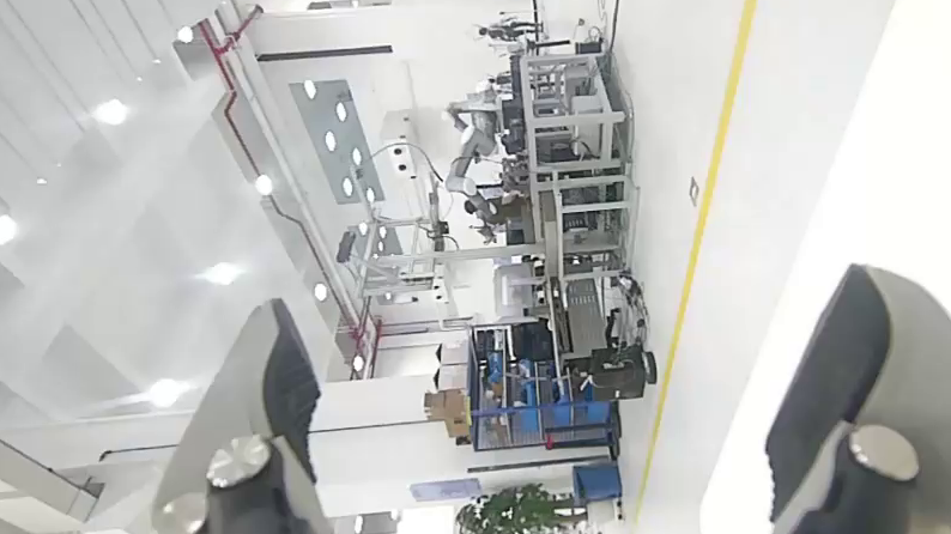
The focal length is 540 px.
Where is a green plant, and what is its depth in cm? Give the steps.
Location: (509, 514)
Edge pixels: (459, 531), (557, 498)
Size in the image = √((557 - 459)² + (531 - 498)²) = 103 px
Physical size ≈ 109.0 cm
Distance from the camera = focal length · physical size / size in the image = 540 · 109.0 / 103 = 571.5 cm
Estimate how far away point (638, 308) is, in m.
4.31
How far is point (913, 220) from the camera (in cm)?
32.1
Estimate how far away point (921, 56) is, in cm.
30.2
